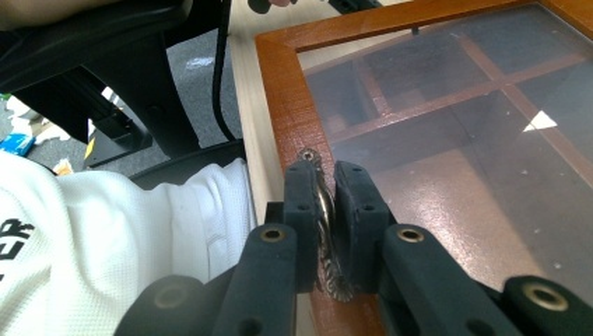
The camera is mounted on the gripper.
quick q: the point at x=388, y=133 farther from cam than the point at x=211, y=224? Write 1 for yes and 0 for no.
Answer:
0
If I'm looking through this camera, how far away is the point at x=235, y=259? [millimetres] No need to be exact. Reply in plain English.
Answer:
Looks like 281 millimetres.
What's the distance to the point at x=146, y=237 from the camera position? [millimetres] No need to be exact. Reply in plain English.
Answer:
The depth is 267 millimetres.
From where this photo was taken, how far away is the point at x=125, y=126? [millimetres] No need to be exact. Reply in plain English.
Answer:
It's 1427 millimetres away.
